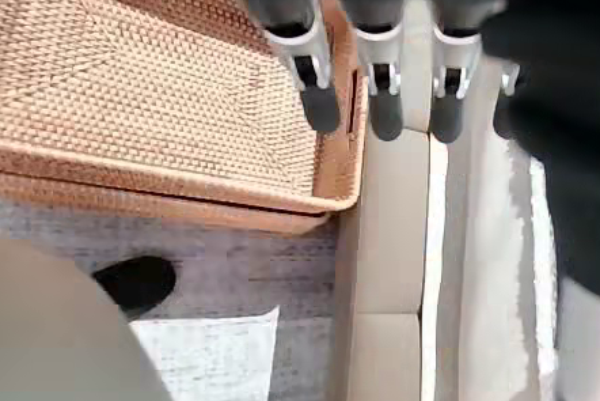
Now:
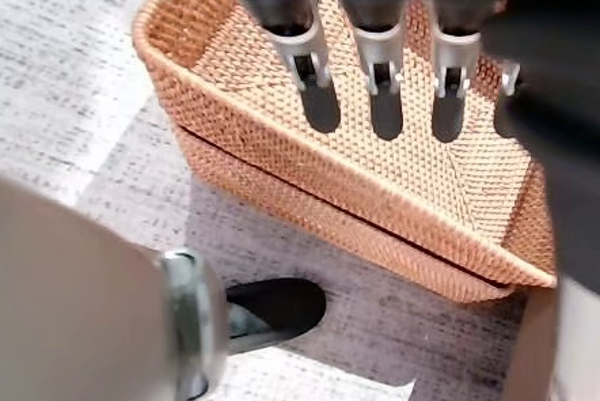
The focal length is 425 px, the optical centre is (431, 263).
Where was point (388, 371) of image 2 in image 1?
[253, 305]
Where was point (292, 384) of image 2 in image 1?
[167, 342]
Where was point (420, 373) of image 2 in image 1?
[281, 298]
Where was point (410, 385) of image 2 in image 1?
[276, 309]
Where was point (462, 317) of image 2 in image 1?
[307, 244]
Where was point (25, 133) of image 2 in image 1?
out of view
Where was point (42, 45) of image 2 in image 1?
out of view
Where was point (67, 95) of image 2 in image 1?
out of view
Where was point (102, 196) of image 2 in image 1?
out of view
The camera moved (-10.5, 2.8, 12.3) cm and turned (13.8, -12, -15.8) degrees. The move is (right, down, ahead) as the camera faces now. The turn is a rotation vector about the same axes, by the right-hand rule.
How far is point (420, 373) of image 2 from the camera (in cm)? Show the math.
Match in image 1: (281, 298)
Lens distortion: small
Corrected for the turn = (281, 298) rotated by (-13.8, 12, 15.8) degrees = (353, 369)
Shift in x = 353 - 420 = -67 px
Pixels from centre = 353 - 431 = -78 px
Depth = (focal length × move right - pixels from centre × move ahead) / shift = (425 × (-10.5) - (-78) × 12.3) / (-67) = (-4462.5 - (-959.4)) / (-67) = -3503.1 / (-67) = 52.3 cm
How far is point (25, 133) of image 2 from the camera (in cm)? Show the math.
Match in image 1: out of view, so can't triangulate
Depth by eye ≈ 42.6 cm
